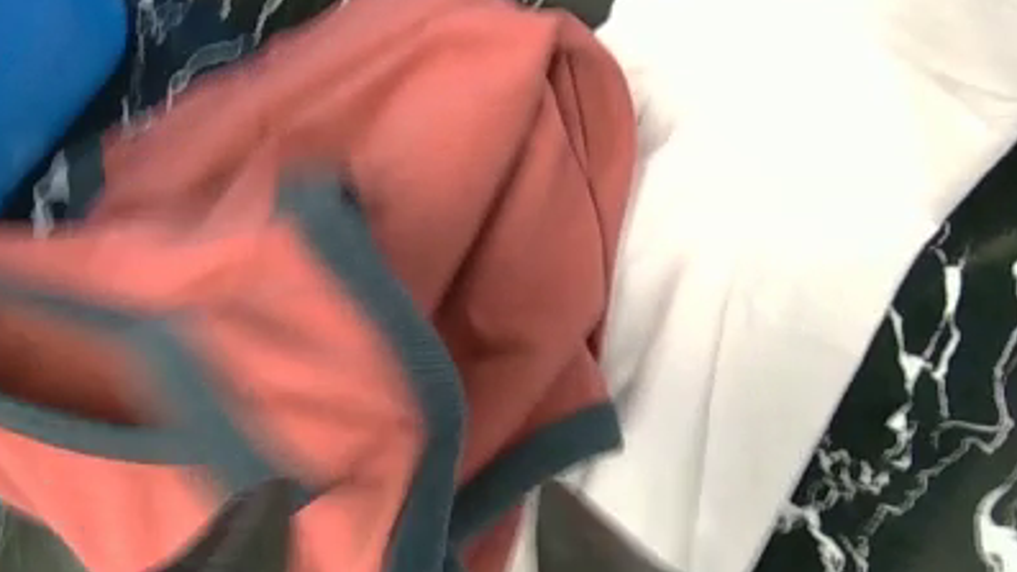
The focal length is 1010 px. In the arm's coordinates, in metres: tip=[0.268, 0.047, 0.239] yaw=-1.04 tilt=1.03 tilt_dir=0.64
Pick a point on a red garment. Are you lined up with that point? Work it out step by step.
Red garment: pixel (472, 119)
Where the gripper would land if lowered vertically: (539, 514)
Gap right in the picture ~ -0.009 m
Gap up in the picture ~ 0.120 m
Picture right, in the arm's axes = (cos(yaw), sin(yaw)) = (cos(-1.04), sin(-1.04)) = (0.506, -0.862)
Picture up, in the arm's axes = (-sin(yaw), cos(yaw)) = (0.862, 0.506)
Move = gap right * picture right + gap up * picture up = -0.009 * (0.506, -0.862) + 0.120 * (0.862, 0.506) = (0.099, 0.068) m
Target = tip + move = (0.268, 0.047) + (0.099, 0.068) = (0.367, 0.115) m
Distance to move = sqrt(0.099**2 + 0.068**2) = 0.120 m
Lined up (within 0.02 m)? 0.120 >= 0.02, so no
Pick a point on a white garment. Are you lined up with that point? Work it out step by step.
White garment: pixel (841, 60)
Where the gripper would land if lowered vertically: (539, 514)
Gap right in the picture ~ 0.107 m
Gap up in the picture ~ 0.143 m
Picture right, in the arm's axes = (cos(yaw), sin(yaw)) = (cos(-1.04), sin(-1.04)) = (0.506, -0.862)
Picture up, in the arm's axes = (-sin(yaw), cos(yaw)) = (0.862, 0.506)
Move = gap right * picture right + gap up * picture up = 0.107 * (0.506, -0.862) + 0.143 * (0.862, 0.506) = (0.177, -0.020) m
Target = tip + move = (0.268, 0.047) + (0.177, -0.020) = (0.445, 0.027) m
Distance to move = sqrt(0.177**2 + (-0.020)**2) = 0.178 m
Lined up (within 0.02 m)? 0.178 >= 0.02, so no
